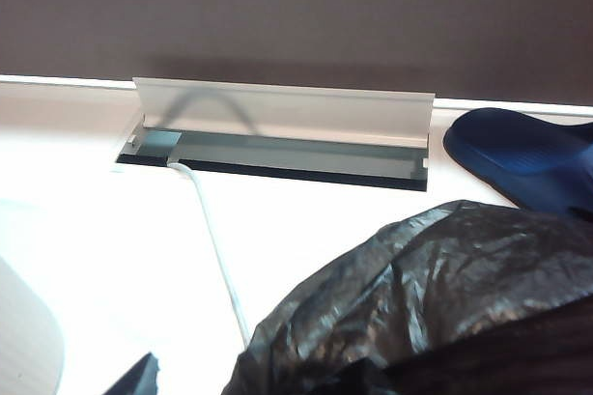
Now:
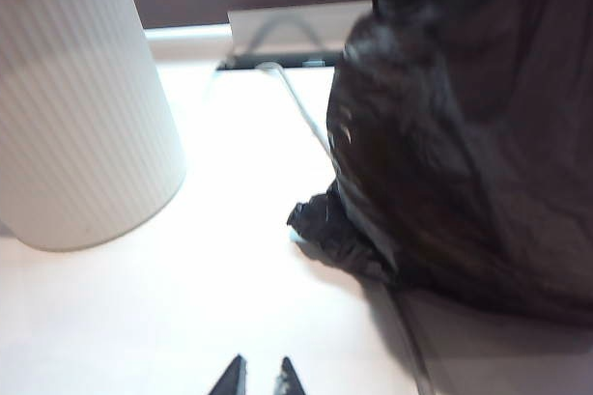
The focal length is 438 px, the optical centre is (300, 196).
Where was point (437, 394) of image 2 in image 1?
out of view
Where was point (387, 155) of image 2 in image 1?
out of view
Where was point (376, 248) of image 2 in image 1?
out of view
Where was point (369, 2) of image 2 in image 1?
[311, 84]
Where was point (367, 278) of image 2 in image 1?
out of view
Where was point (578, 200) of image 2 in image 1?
out of view
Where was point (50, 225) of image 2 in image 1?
out of view
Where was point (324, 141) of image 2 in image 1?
[246, 329]
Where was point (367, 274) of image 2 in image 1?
out of view
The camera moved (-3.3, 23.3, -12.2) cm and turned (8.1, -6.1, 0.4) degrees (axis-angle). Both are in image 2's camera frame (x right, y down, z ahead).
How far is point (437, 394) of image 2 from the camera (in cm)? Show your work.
Match in image 1: out of view, so can't triangulate
Depth ≈ 27.1 cm
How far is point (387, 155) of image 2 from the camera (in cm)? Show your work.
Match in image 1: out of view, so can't triangulate
Depth ≈ 24.5 cm
